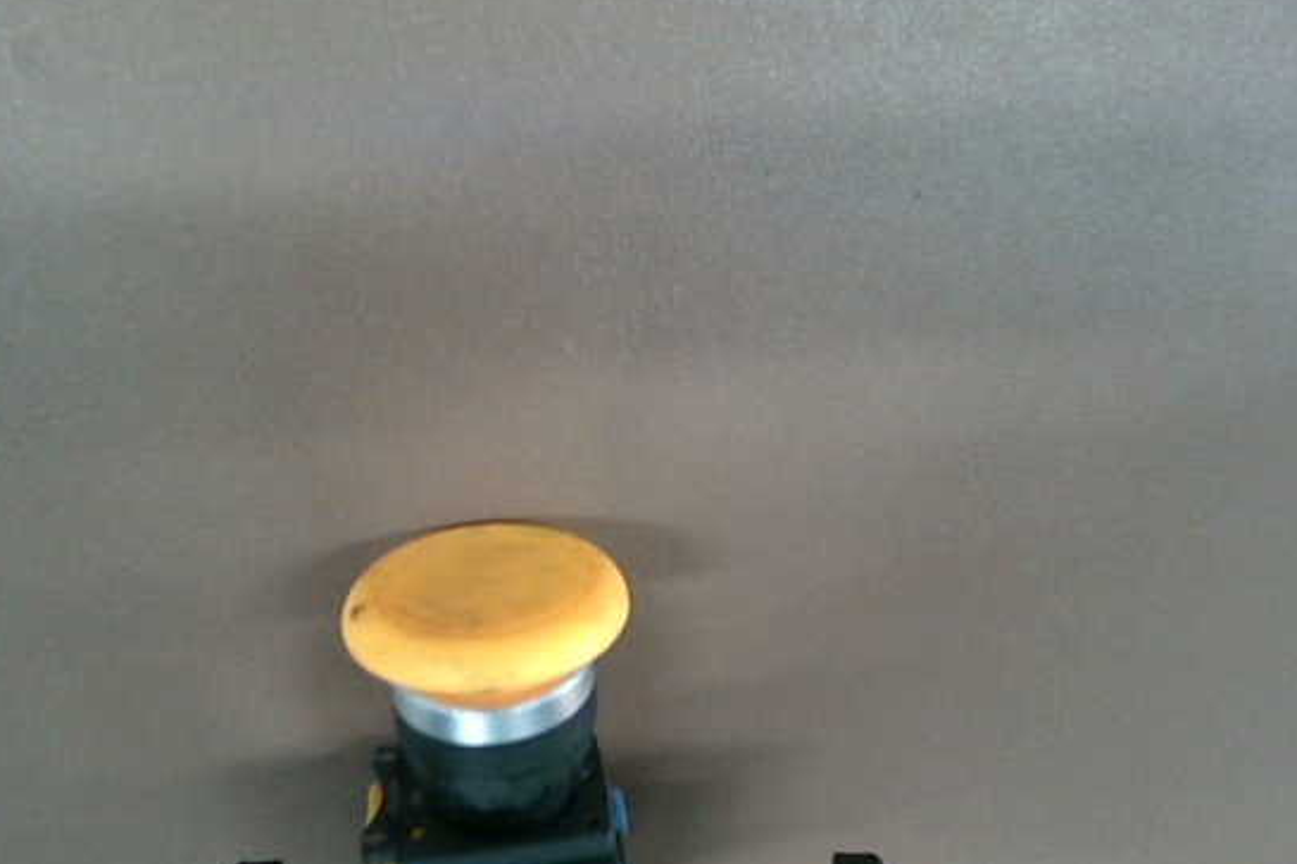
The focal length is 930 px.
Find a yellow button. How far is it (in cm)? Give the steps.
Location: (477, 615)
Edges: (343, 616), (627, 616)
Size in the image = 627 − 343 = 284 px
Physical size ≈ 3.8 cm
Depth = focal length × physical size / size in the image = 930 × 3.8 / 284 = 12.4 cm
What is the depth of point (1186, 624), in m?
0.170
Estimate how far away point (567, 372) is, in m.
0.135
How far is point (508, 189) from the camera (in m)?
0.123
